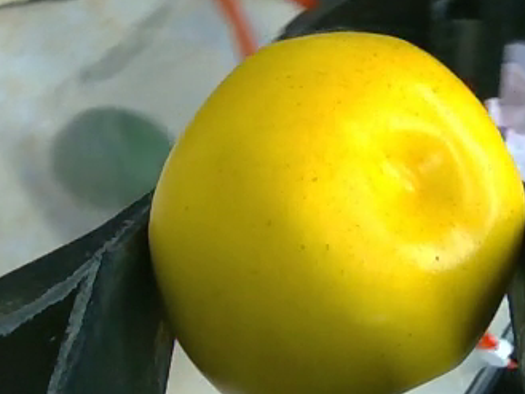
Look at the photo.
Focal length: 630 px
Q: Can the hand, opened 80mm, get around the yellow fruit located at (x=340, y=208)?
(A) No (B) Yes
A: (B) Yes
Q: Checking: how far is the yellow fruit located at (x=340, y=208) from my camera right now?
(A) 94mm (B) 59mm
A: (A) 94mm
